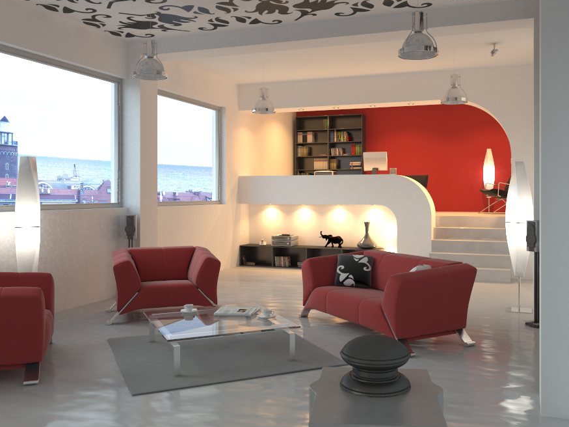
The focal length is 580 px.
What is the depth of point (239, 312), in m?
5.29
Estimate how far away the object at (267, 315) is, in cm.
513.2
